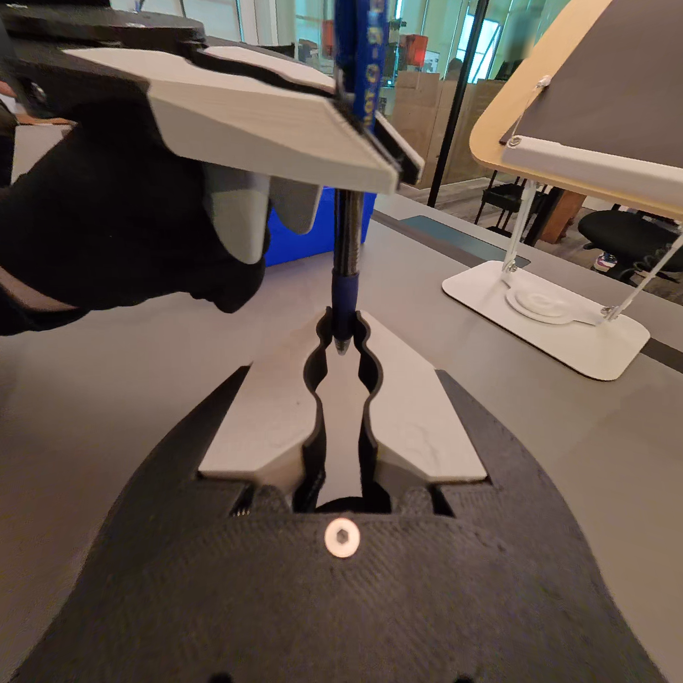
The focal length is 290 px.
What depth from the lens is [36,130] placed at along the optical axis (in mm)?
1084

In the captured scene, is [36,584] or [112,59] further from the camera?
[36,584]

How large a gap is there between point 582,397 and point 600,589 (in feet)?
1.010

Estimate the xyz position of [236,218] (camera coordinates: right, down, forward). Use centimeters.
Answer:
(-3.9, -4.5, 10.5)

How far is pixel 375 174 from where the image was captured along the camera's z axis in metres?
0.073

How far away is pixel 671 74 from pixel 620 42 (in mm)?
71

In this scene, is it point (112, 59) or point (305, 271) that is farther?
point (305, 271)

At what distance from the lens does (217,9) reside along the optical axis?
3.683 metres

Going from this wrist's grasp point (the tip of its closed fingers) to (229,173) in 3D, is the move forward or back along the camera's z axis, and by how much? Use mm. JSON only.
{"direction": "back", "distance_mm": 60}

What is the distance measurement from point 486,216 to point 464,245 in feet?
8.848

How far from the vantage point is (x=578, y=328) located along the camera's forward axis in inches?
14.16

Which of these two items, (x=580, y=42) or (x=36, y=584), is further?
(x=580, y=42)

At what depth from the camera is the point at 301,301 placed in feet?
1.220

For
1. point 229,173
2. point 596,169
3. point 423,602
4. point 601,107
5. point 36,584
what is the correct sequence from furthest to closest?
1. point 601,107
2. point 596,169
3. point 36,584
4. point 229,173
5. point 423,602

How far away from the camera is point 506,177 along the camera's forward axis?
3.927 m

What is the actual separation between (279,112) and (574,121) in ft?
1.225

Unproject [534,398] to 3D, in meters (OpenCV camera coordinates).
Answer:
(0.188, 0.056, 0.279)

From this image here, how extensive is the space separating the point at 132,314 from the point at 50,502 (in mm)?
204

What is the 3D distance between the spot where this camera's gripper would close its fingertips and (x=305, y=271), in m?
0.296

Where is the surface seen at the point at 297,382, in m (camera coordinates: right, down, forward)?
(-0.013, 0.013, 0.089)

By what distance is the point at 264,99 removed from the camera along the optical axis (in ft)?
0.233

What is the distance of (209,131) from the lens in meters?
0.074

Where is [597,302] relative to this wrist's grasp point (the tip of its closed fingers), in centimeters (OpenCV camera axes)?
(36.2, -4.0, 25.4)

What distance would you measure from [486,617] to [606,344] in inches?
16.56

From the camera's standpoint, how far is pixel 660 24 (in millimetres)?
275

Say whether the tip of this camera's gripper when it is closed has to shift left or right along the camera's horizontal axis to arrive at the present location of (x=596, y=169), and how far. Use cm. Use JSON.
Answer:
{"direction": "right", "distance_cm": 22.9}

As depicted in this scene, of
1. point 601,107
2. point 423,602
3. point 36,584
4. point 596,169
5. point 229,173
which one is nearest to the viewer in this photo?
point 423,602
